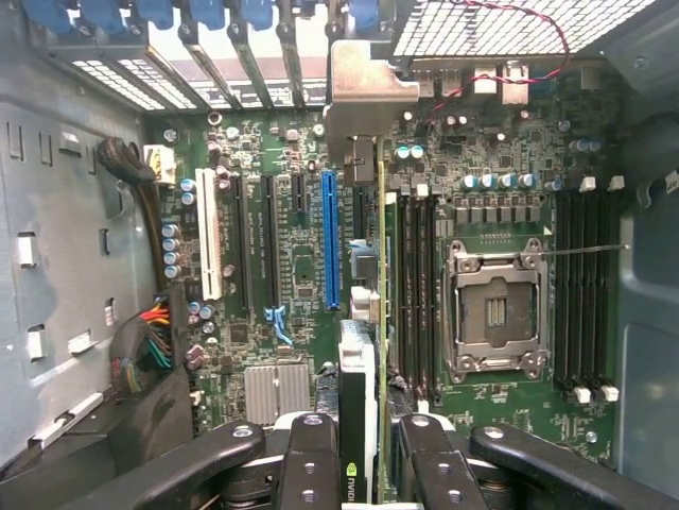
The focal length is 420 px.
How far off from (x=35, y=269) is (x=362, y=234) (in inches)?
7.26

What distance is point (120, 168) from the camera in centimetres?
22.0

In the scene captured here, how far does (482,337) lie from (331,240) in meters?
0.127

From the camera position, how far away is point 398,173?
286 mm

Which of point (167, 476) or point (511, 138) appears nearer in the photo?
point (167, 476)

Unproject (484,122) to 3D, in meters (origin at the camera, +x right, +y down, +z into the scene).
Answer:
(0.100, -0.094, 0.286)

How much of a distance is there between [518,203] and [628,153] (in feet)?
0.265

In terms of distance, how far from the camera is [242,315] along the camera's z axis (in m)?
0.292

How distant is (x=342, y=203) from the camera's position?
0.287 m

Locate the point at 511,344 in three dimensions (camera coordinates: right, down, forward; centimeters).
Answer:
(12.4, 6.1, 29.7)

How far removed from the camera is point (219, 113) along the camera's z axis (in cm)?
27.9

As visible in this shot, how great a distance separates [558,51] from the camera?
24.6 cm

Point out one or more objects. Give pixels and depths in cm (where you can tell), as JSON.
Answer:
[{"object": "gpu", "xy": [360, 372]}, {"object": "green motherboard", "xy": [309, 256], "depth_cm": 29.0}, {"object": "square steel processor socket", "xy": [498, 308], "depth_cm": 29.6}]

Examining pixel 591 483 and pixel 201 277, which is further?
pixel 201 277

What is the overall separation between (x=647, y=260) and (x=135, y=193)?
1.110 ft

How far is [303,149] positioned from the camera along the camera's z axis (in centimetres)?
28.4

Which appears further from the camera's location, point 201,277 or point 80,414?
point 201,277

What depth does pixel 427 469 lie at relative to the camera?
0.278 ft
